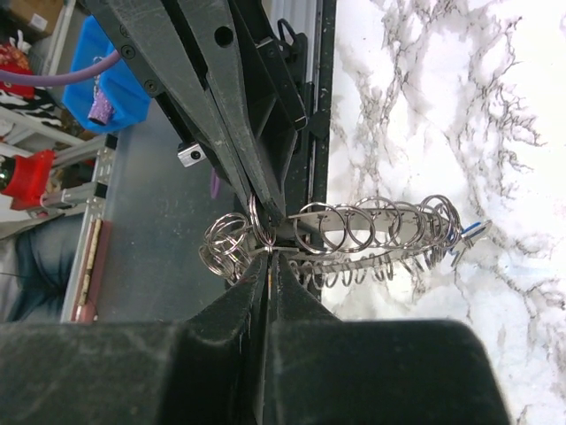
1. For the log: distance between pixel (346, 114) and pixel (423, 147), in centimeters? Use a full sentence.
distance from pixel (346, 114) to pixel (423, 147) is roughly 11.6 cm
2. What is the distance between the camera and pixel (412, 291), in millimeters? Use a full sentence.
The distance between the lens and pixel (412, 291) is 356 mm.
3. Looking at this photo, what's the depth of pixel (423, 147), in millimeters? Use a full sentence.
From the viewpoint of this photo, pixel (423, 147) is 387 mm away.
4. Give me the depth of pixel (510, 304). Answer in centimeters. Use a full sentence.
Looking through the camera, pixel (510, 304) is about 30.6 cm away.
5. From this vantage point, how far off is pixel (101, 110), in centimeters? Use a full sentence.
Relative to the camera, pixel (101, 110) sits at a depth of 68.0 cm.
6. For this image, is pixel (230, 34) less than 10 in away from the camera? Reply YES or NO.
YES.
